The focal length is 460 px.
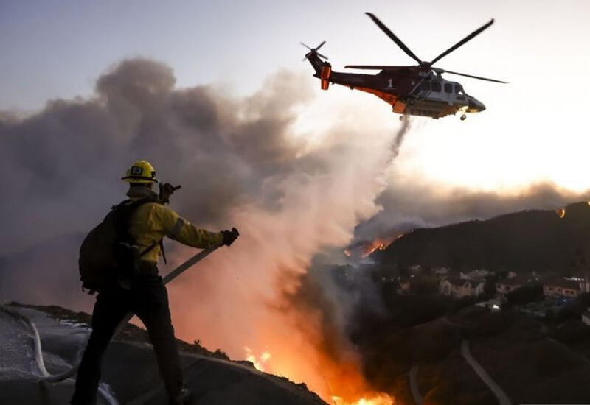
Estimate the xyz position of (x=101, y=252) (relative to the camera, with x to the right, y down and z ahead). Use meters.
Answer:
(-1.86, 0.49, 4.38)

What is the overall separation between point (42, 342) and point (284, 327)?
4364 centimetres

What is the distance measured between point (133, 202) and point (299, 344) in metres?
47.1

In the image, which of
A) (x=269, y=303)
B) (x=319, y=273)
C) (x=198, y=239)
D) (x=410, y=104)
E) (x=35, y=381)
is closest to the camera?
(x=198, y=239)

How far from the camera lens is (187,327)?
4388 centimetres

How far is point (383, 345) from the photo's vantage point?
172 feet

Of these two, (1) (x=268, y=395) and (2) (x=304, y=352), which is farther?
(2) (x=304, y=352)

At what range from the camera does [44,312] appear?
36.9ft

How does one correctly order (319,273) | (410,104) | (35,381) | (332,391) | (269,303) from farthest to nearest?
(319,273)
(269,303)
(332,391)
(410,104)
(35,381)

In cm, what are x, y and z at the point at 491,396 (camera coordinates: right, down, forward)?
(1348, 1333, 3122)

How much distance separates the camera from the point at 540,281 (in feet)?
246

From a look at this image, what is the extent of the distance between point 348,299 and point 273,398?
66926mm

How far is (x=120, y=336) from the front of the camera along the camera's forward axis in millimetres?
8555

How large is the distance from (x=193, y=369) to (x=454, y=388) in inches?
1342

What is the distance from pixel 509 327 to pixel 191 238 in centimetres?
4907

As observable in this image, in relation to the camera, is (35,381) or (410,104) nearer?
(35,381)

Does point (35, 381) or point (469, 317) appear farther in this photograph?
point (469, 317)

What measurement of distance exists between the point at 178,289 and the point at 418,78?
33002mm

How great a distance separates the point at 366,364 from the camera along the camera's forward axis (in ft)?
159

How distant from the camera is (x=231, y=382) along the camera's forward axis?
17.3 ft

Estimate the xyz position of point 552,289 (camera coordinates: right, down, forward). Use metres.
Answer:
(37.39, 12.57, 66.00)

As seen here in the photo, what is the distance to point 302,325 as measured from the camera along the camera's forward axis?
5403 cm

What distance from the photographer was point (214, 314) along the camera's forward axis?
148 feet
